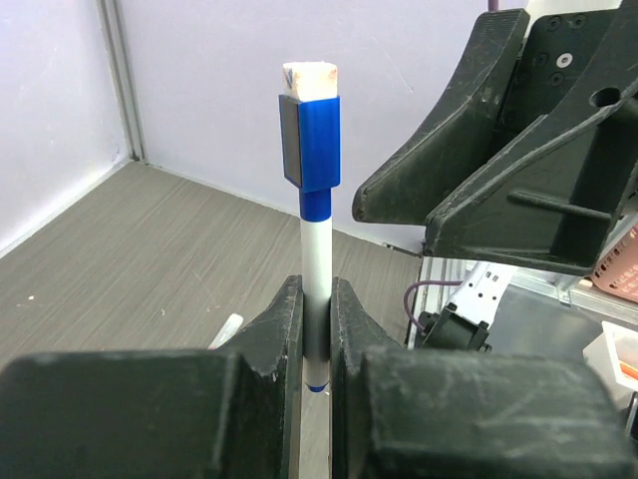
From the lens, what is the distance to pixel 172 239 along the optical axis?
762mm

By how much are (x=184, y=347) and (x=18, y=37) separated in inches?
21.96

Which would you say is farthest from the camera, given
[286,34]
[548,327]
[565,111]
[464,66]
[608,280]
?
[608,280]

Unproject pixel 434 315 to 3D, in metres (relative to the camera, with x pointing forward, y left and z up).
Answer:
(0.577, -0.170, -0.110)

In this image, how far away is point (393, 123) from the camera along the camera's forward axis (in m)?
0.724

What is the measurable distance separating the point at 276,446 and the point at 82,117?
0.898 m

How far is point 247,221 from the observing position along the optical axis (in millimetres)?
832

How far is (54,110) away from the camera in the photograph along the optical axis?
0.714 m

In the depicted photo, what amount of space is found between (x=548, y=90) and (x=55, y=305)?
71.5 cm

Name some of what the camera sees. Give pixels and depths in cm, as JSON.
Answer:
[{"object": "blue pen cap", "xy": [310, 141], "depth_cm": 9.5}, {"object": "barrel", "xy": [318, 249], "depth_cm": 11.4}]

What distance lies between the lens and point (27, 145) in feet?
2.249

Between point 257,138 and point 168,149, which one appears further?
point 168,149

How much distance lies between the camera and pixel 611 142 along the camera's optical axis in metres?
0.144

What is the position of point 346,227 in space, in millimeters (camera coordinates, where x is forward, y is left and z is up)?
(880, -61, 32)

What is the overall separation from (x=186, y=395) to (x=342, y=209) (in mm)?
856

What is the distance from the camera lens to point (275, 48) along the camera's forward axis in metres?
0.701

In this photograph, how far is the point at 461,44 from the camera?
23.98 inches

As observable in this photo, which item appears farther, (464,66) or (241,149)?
(241,149)
